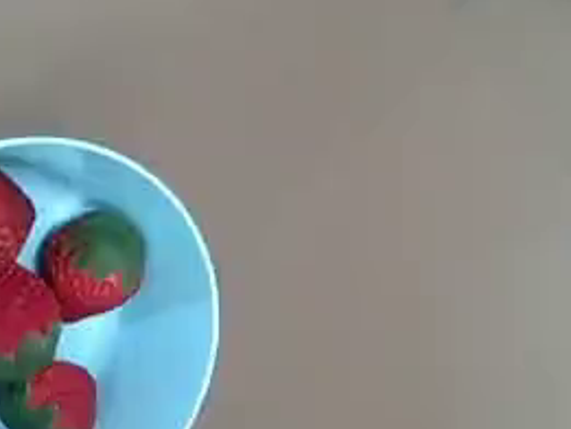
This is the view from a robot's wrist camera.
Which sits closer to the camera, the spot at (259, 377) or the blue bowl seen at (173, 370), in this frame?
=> The blue bowl seen at (173, 370).
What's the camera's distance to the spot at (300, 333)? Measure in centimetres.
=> Approx. 34.2 cm.
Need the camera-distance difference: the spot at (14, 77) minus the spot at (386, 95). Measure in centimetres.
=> Approx. -9.6 cm.
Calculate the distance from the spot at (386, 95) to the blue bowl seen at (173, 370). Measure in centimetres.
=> Approx. 15.1 cm.
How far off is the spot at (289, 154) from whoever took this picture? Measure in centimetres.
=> Approx. 32.7 cm.
